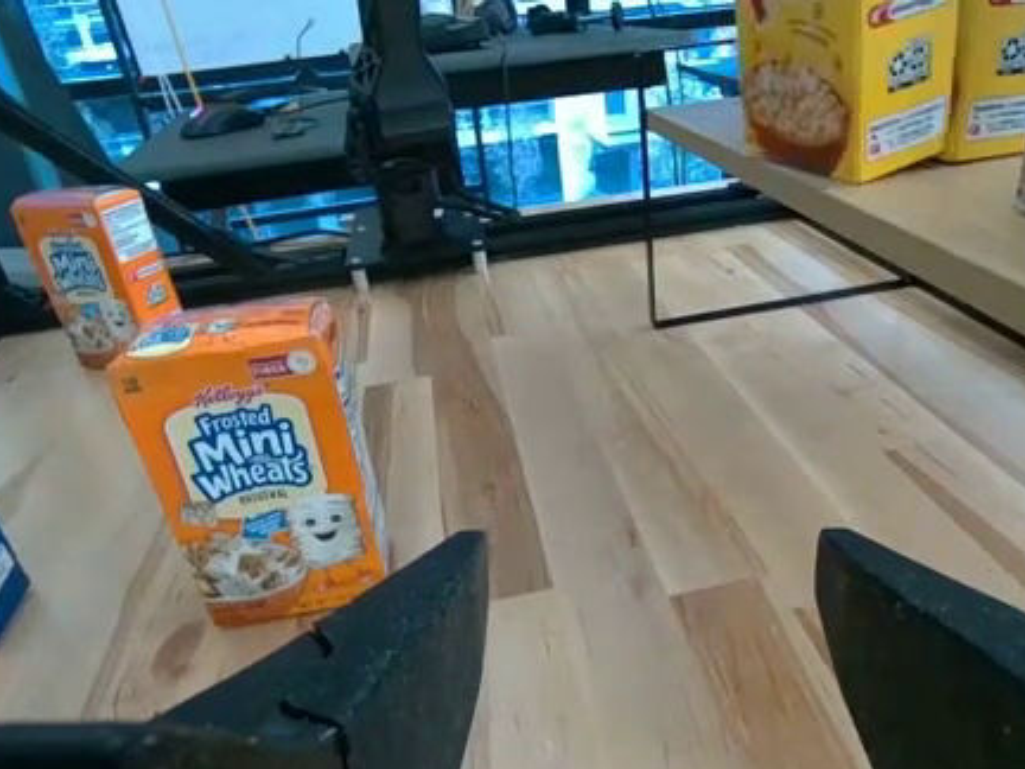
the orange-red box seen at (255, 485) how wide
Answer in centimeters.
7.7

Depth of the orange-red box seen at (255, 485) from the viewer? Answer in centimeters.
29.1

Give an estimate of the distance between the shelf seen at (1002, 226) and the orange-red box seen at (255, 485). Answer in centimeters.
26.9

